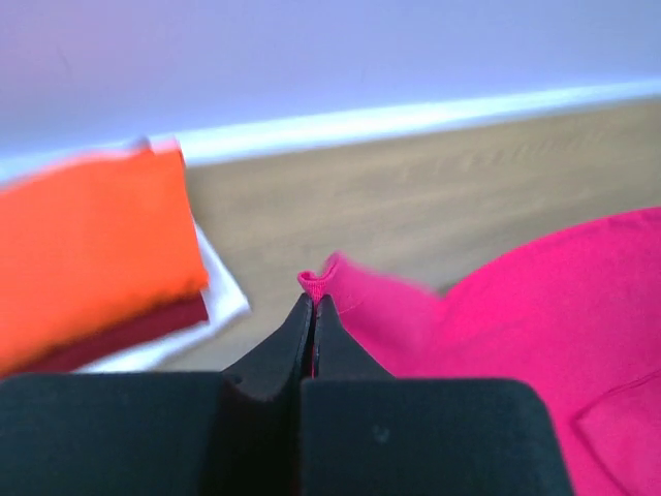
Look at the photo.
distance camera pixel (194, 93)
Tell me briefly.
Roughly 0.444 m from the viewpoint.
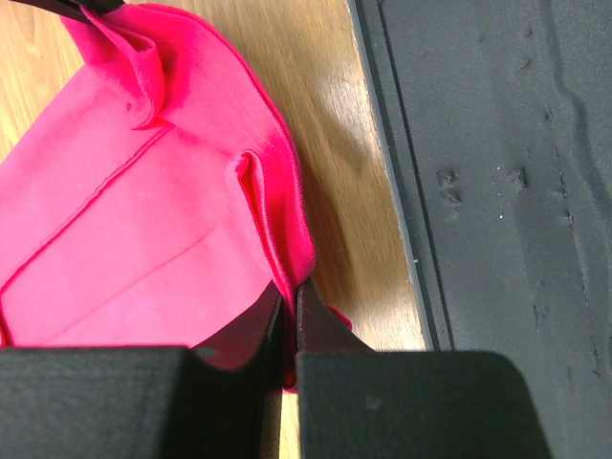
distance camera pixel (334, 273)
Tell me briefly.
Roughly 0.212 m from the viewpoint.
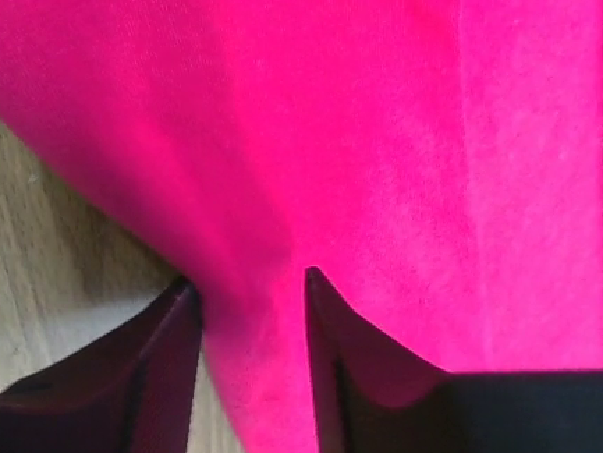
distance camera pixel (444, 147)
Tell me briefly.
Roughly 0.172 m from the viewpoint.
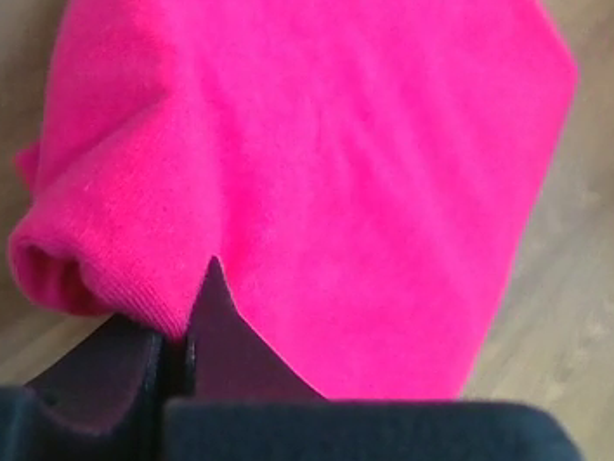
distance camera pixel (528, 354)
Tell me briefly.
Roughly 0.367 m from the viewpoint.
